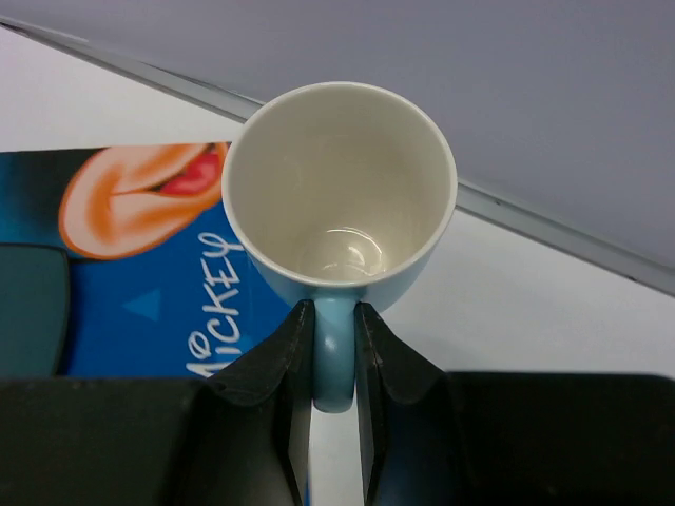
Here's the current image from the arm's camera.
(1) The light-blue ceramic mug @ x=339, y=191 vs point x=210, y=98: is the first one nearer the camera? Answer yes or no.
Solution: yes
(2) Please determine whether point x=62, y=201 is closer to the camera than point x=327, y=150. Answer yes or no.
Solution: no
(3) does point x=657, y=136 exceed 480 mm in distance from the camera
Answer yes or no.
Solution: no
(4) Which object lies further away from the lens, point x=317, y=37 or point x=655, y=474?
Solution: point x=317, y=37
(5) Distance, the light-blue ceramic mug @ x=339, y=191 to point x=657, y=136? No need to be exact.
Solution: around 281 mm
